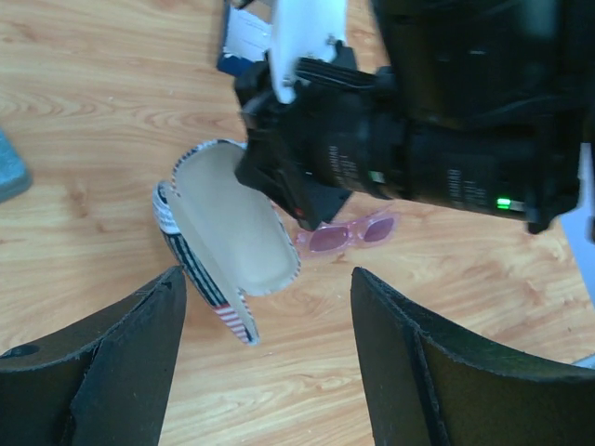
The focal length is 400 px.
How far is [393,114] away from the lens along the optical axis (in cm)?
18.0

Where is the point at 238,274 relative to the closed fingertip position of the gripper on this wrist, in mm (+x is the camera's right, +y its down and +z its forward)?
(-37, 23, 174)

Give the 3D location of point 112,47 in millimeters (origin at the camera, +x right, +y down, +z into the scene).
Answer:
(-197, -186, 413)

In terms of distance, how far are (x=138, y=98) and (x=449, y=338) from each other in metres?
0.41

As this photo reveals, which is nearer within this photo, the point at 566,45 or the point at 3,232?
the point at 566,45

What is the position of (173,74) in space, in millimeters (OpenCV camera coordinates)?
(-139, -166, 441)

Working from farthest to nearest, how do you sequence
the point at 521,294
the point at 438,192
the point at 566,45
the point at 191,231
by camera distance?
the point at 521,294 > the point at 191,231 > the point at 438,192 > the point at 566,45

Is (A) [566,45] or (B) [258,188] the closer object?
(A) [566,45]

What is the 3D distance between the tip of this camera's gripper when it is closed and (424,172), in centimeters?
7.8

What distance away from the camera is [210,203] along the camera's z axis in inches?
11.81

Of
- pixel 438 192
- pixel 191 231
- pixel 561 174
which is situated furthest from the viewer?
pixel 191 231

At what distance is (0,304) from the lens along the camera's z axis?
295 mm

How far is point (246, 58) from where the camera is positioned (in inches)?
18.04

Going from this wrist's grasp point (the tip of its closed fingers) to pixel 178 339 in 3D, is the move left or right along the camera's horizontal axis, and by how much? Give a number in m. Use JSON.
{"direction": "left", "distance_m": 0.029}

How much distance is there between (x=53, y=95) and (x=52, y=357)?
384 millimetres

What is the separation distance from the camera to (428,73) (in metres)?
0.12

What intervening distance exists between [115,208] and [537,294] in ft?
2.05

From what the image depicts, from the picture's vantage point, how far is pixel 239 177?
0.29 m

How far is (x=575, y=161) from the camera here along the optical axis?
15.1cm

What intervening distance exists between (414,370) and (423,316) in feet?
0.06

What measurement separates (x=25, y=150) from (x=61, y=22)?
151 mm

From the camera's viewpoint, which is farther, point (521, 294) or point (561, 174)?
point (521, 294)

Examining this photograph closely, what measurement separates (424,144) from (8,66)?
38.7cm

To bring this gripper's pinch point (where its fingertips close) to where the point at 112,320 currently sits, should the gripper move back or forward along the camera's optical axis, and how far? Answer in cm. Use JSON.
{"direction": "back", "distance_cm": 6.0}

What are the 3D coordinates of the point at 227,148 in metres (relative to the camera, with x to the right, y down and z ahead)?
(-0.051, -0.053, 0.286)

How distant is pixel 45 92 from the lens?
0.36 meters

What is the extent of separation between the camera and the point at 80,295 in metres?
0.33
